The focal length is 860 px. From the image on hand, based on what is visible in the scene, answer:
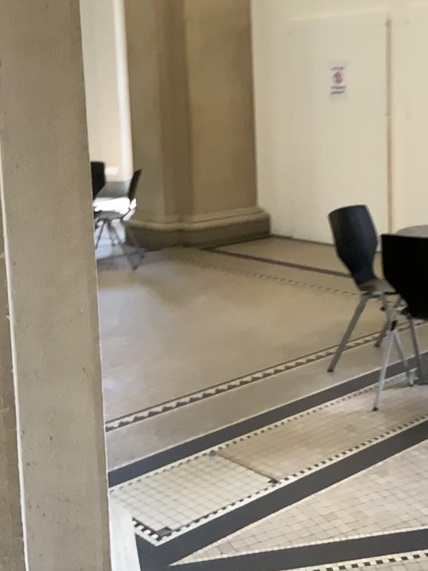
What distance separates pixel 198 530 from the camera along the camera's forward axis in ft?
9.54

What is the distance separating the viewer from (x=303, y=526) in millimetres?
2905

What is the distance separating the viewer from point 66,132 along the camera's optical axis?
183 cm

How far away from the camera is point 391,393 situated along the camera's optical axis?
4.06m

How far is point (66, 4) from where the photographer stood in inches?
70.0

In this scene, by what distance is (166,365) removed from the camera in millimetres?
4594

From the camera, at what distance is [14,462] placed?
5.93 ft

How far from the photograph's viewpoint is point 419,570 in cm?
262

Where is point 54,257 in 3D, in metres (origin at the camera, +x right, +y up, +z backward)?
(-0.35, 0.06, -1.89)

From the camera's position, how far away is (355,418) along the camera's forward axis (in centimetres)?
381

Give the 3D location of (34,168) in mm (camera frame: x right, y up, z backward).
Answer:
(-385, 250, -1847)

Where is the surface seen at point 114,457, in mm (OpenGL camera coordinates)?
(-393, -681, -3526)
